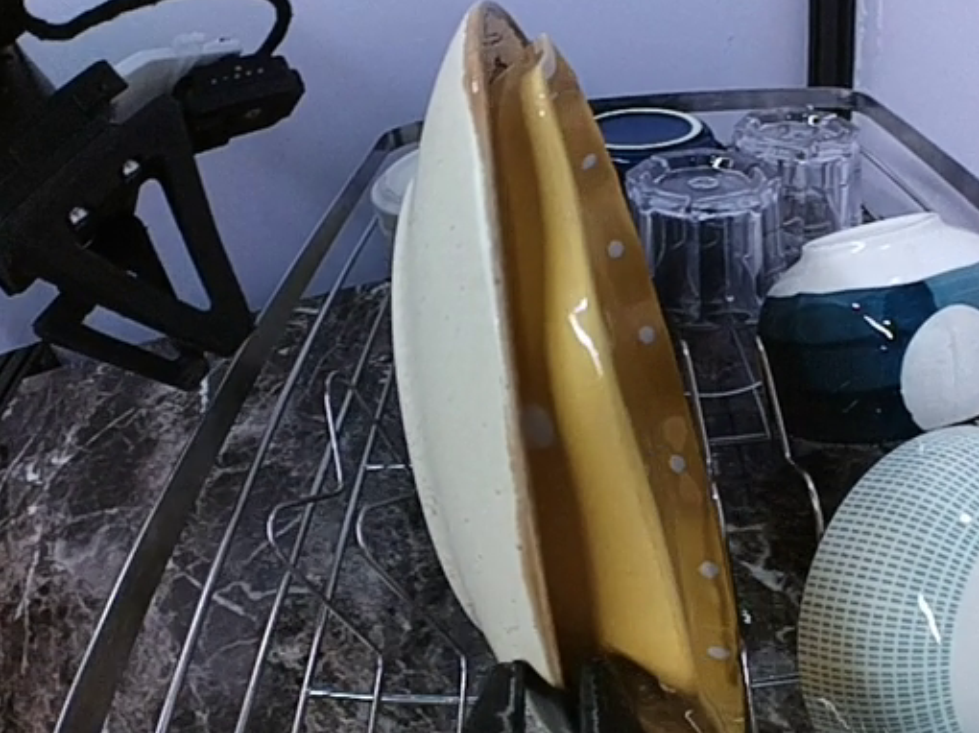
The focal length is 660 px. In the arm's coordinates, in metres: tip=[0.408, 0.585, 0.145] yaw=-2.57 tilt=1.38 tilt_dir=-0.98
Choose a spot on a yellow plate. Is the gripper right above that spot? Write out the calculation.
Yellow plate: at (626, 517)
Going straight down, the gripper lands at: (552, 688)
Offset right in the picture ≈ 0.014 m
Offset up in the picture ≈ 0.014 m
Picture right, in the arm's axes = (cos(yaw), sin(yaw)) = (cos(-2.57), sin(-2.57)) = (-0.841, -0.541)
Picture up, in the arm's axes = (-sin(yaw), cos(yaw)) = (0.541, -0.841)
Move = offset right × picture right + offset up × picture up = 0.014 × (-0.841, -0.541) + 0.014 × (0.541, -0.841) = (-0.004, -0.019) m
Goal = tip + move = (0.408, 0.585) + (-0.004, -0.019) = (0.404, 0.566) m
Distance to move = √((-0.004)² + (-0.019)²) = 0.019 m
Lined up (within 0.02 m)? 0.019 < 0.02, so yes
